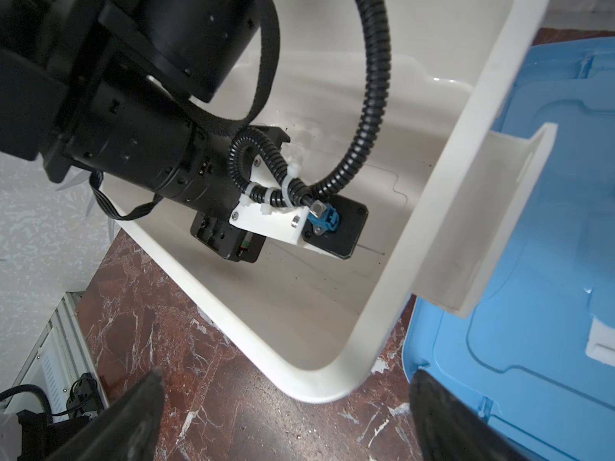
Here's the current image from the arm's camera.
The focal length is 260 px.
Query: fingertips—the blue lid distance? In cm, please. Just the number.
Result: 26.3
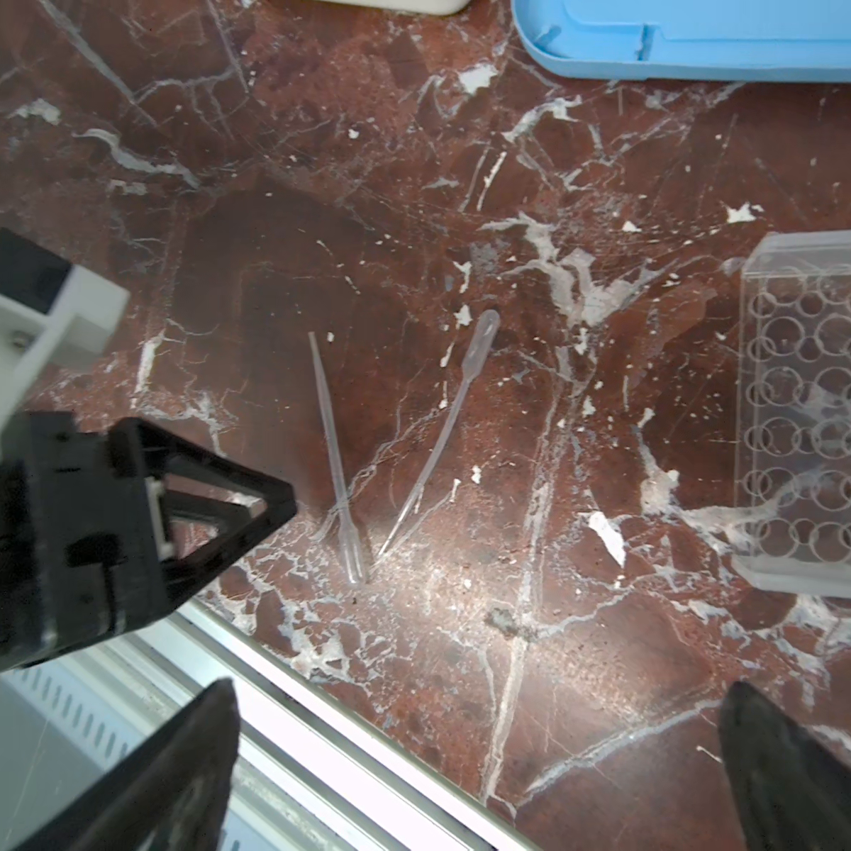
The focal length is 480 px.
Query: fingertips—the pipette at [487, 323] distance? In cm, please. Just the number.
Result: 19.4
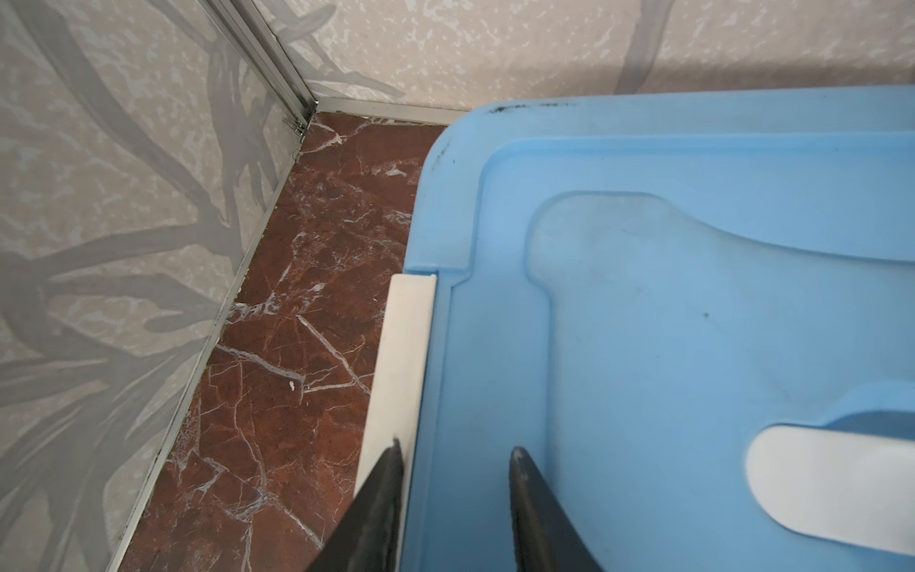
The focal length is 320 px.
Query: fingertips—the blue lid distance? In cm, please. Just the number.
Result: 9.7
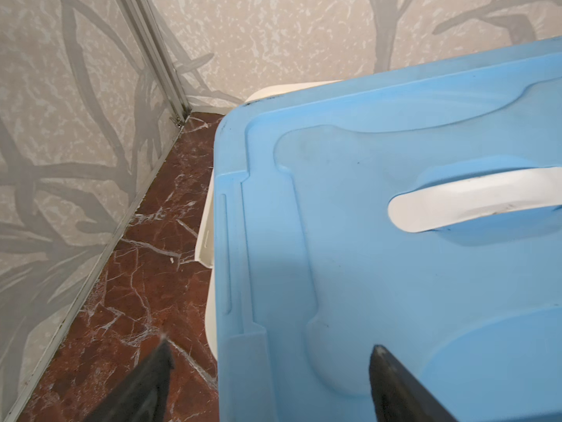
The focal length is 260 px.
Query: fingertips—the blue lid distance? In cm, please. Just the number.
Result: 12.7
